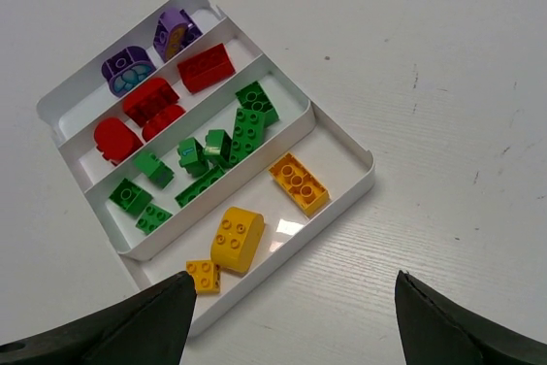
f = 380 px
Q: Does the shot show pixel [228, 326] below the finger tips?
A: yes
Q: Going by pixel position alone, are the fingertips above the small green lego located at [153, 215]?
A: no
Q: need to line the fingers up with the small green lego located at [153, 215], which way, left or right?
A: left
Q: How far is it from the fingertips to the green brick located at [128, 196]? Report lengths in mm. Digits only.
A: 363
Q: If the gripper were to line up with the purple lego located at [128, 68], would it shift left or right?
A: left
